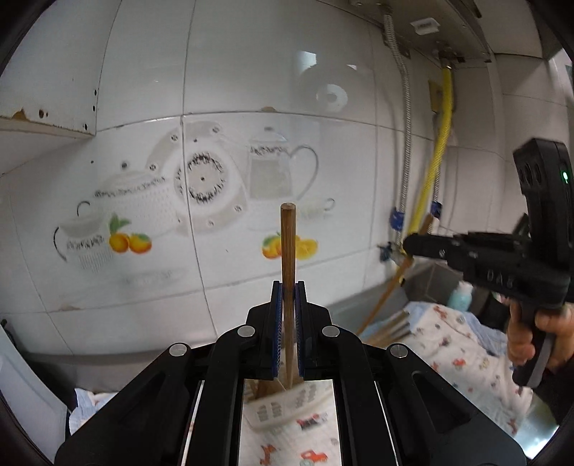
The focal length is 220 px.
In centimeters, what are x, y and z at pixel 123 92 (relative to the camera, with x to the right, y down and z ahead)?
(-21.0, -17.7, 17.7)

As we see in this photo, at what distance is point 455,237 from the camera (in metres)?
0.15

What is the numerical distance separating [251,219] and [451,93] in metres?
0.48

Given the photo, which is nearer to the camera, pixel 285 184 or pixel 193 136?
pixel 193 136

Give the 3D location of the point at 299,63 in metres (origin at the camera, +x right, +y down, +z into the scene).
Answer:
(0.015, -0.256, 0.265)

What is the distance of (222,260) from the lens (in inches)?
12.32

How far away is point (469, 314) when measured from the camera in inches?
16.67

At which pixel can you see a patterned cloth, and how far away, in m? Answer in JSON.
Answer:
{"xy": [448, 344], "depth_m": 0.394}

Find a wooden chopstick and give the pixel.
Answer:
(288, 244)

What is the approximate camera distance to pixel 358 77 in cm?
31.3

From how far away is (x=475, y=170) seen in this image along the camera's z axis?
1.394 ft

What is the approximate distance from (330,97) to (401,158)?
0.21 m

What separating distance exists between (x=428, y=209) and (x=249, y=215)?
42.7 cm

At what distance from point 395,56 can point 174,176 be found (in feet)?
1.52

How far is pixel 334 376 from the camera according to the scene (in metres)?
0.06

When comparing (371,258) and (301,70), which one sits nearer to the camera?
(301,70)

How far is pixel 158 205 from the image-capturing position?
0.25 m

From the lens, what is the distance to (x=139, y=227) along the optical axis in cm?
24.3

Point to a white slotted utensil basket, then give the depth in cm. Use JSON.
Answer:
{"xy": [283, 405], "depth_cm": 25.0}

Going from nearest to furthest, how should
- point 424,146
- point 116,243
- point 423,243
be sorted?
point 423,243
point 116,243
point 424,146
